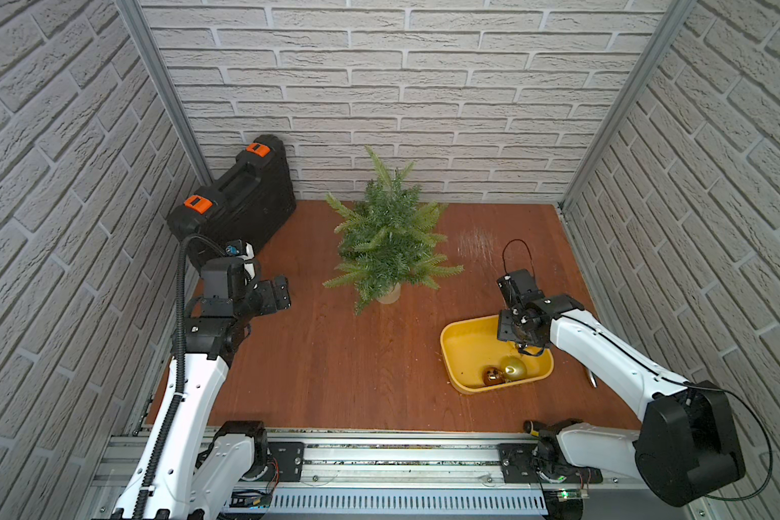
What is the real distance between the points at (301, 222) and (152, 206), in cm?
42.4
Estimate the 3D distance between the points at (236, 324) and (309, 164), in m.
0.723
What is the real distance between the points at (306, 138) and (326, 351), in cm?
60.8
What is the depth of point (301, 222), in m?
1.194
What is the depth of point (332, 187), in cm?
123.1
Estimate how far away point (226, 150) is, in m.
1.118
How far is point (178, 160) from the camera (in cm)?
104.2
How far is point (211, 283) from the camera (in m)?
0.557
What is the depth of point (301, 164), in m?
1.161
